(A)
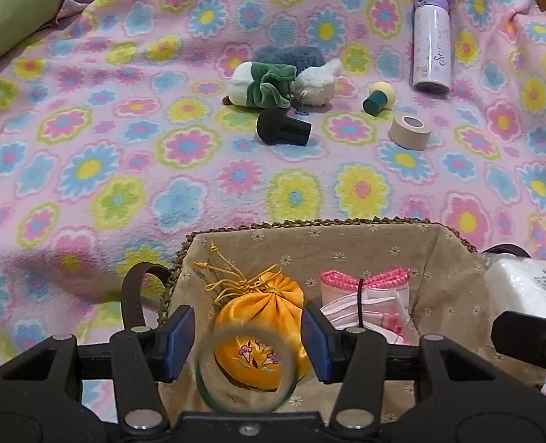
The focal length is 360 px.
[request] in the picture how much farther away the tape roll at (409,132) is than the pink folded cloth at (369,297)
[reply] 12.7 cm.
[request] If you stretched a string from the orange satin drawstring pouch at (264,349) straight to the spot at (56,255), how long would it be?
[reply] 19.4 cm.
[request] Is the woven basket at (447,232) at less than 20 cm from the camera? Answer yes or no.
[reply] No.
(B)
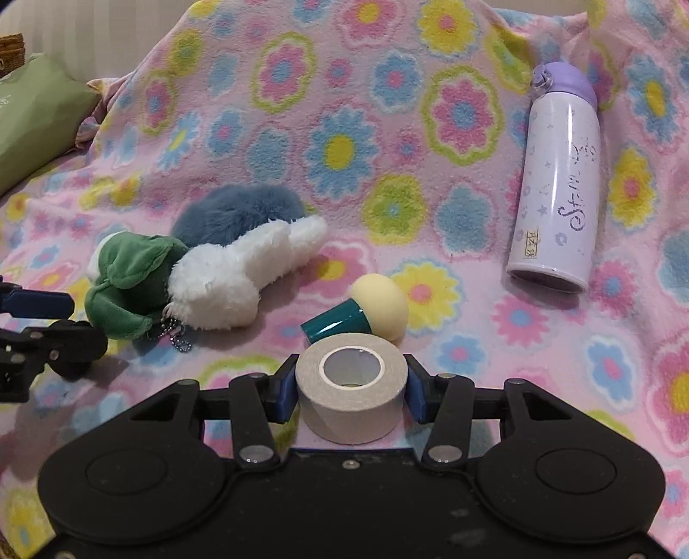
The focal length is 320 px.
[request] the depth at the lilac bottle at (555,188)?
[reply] 17.7 cm.
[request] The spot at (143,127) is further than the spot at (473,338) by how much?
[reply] 12.4 cm.
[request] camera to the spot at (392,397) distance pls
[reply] 10.4 cm.
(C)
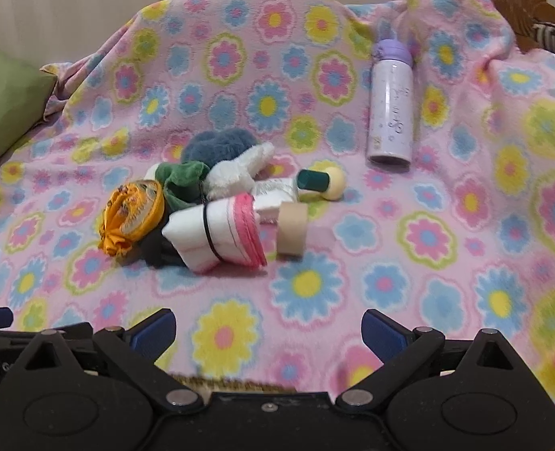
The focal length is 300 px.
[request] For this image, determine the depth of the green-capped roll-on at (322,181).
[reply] 32.9 cm.
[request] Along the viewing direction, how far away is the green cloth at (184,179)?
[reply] 30.8 cm.
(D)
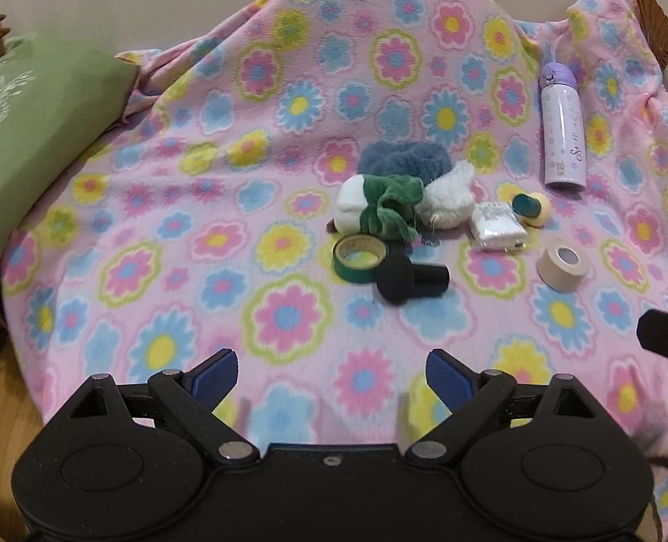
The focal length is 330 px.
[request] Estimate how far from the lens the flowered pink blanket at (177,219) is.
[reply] 33.2 cm.
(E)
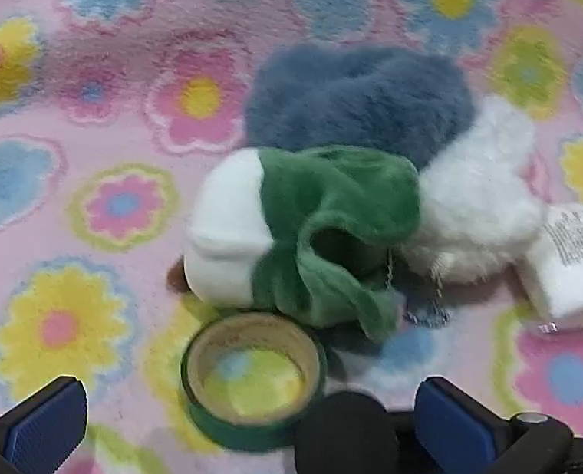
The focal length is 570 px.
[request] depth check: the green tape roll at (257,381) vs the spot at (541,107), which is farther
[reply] The spot at (541,107).
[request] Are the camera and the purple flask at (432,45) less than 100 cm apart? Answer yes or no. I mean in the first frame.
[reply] Yes.
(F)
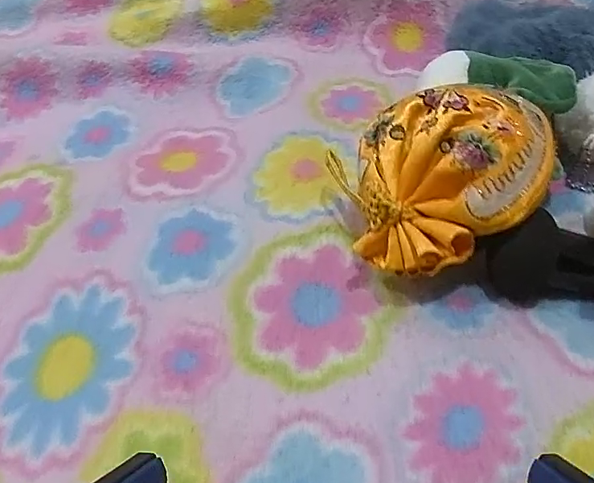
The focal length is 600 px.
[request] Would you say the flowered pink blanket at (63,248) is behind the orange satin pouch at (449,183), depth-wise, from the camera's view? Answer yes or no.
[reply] Yes.
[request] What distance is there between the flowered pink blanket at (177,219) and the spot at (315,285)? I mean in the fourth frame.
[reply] 18.4 cm.
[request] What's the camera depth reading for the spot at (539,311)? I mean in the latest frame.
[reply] 22.3 cm.
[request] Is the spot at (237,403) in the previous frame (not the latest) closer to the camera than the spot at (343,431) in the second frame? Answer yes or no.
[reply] No.
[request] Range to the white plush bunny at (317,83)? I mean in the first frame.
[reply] 40.7 cm.
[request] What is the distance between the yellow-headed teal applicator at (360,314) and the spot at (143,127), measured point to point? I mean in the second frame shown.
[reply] 36.1 cm.
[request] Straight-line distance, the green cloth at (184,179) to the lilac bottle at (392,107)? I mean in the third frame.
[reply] 27.8 cm.
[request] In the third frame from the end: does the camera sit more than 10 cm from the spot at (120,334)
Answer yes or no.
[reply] Yes.
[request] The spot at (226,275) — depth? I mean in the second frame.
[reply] 15.4 cm.
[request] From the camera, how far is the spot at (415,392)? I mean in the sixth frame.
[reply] 20.1 cm.
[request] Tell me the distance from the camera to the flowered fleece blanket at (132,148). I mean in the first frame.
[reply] 34.7 cm.
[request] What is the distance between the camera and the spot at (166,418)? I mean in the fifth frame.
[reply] 17.9 cm.
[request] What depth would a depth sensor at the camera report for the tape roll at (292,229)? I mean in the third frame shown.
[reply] 25.8 cm.
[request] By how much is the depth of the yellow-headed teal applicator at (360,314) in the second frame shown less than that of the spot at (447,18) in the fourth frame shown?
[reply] 14.8 cm.
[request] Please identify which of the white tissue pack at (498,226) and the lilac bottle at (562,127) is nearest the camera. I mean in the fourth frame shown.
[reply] The white tissue pack.
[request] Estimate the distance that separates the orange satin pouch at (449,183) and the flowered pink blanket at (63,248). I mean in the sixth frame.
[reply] 17.6 cm.
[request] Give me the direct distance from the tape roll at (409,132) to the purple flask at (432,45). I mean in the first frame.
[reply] 22.6 cm.
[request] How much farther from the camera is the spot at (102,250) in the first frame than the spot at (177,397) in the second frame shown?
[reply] 19.9 cm.
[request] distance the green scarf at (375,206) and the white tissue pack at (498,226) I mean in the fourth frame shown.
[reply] 11.8 cm.
